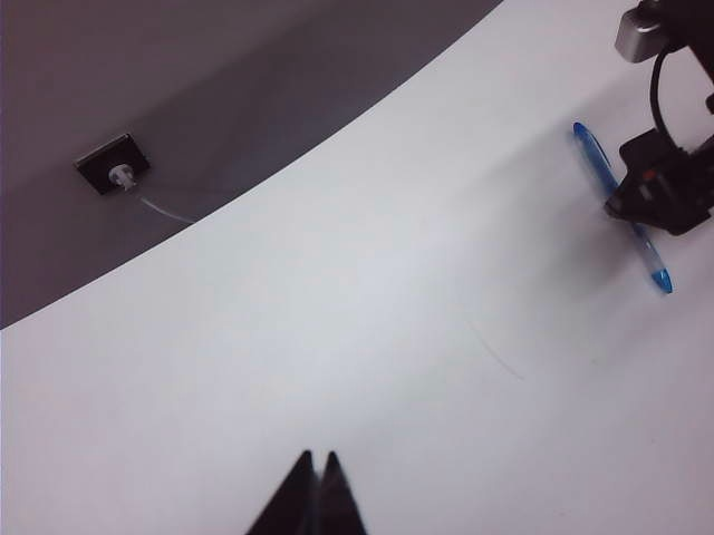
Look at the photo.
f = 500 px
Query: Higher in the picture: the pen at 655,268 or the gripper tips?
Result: In the picture, the pen at 655,268 appears higher than the gripper tips.
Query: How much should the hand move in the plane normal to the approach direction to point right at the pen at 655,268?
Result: It's 22.3cm to the right and 10.5cm down.
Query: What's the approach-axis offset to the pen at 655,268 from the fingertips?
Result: 27.2cm along the approach axis.
